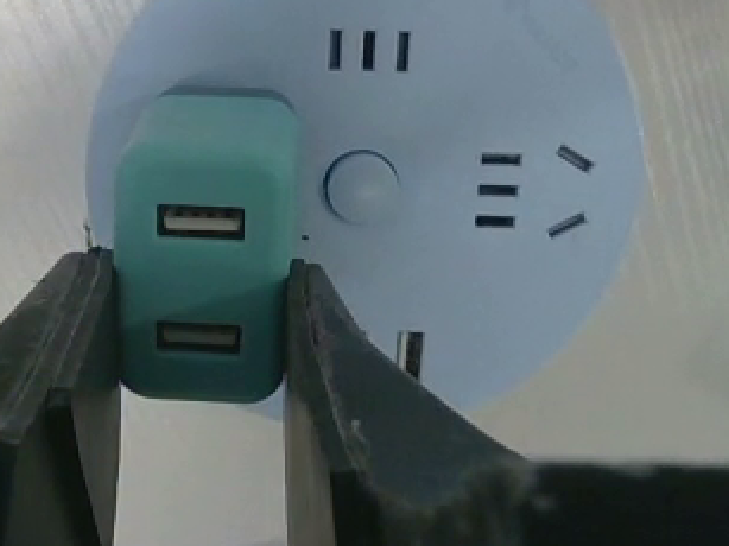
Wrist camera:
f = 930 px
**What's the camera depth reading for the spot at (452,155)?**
18.0 cm.

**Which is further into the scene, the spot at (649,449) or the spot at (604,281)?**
The spot at (649,449).

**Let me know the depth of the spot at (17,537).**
7.5 cm.

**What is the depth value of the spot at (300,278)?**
13.0 cm.

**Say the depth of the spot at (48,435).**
8.6 cm.

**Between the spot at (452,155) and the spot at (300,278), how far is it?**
6.2 cm.

